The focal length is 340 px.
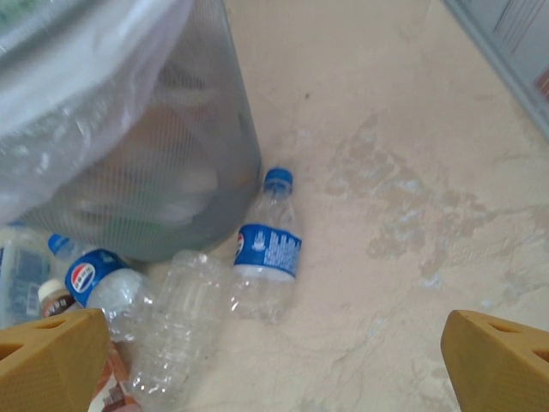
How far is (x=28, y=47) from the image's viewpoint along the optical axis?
0.108m

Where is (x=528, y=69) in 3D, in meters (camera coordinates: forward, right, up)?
(0.440, 0.336, 0.176)

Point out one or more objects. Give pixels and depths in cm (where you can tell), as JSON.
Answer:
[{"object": "clear bottle", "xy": [184, 318]}, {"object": "blue-labelled bottle", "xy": [268, 249], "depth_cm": 31.2}, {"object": "bin", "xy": [129, 129], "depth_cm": 15.7}, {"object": "Pepsi-labelled bottle", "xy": [99, 279], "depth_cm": 31.1}]

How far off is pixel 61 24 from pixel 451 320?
0.488 feet

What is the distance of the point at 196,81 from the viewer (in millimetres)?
191

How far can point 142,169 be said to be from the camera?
7.73 inches

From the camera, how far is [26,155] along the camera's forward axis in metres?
0.137

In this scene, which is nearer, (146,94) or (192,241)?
(146,94)

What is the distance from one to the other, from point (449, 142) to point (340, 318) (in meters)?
0.228

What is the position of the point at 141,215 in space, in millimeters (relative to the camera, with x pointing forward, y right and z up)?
(238, -93, -8)

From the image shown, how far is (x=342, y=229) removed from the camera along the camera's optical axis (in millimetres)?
355

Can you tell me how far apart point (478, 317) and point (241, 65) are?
0.453 meters

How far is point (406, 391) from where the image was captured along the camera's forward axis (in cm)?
29.0

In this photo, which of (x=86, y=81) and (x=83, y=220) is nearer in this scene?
(x=86, y=81)

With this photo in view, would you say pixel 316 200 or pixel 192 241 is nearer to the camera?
pixel 192 241

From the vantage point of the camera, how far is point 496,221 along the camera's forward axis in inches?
13.09

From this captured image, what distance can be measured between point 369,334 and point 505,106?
298 millimetres

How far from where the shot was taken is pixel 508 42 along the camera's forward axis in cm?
45.9
